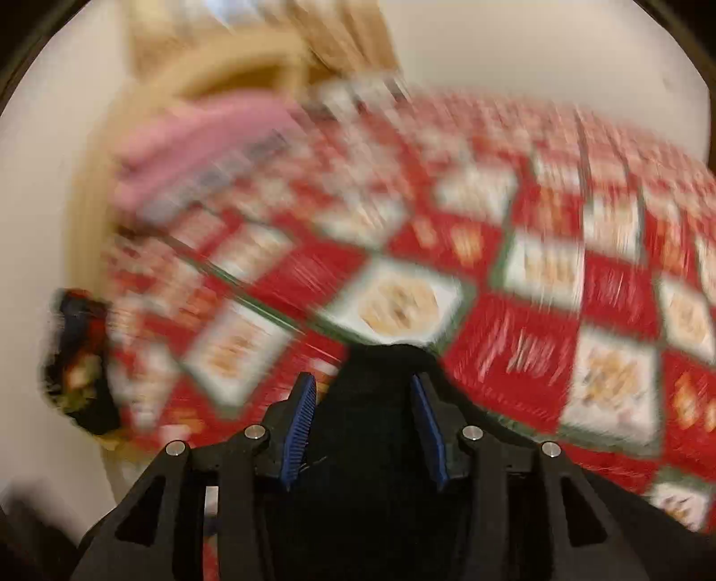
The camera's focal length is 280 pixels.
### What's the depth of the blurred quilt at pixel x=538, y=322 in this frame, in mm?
167 mm from the camera.

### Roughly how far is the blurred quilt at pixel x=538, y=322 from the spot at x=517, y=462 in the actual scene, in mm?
~135 mm

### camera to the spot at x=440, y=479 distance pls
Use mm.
It's roughly 63 mm from the lens.

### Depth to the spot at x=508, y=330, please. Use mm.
Its depth is about 169 mm.

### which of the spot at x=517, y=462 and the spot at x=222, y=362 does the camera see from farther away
The spot at x=222, y=362 is farther.

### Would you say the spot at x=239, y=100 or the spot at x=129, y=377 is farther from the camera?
The spot at x=239, y=100 is further away.

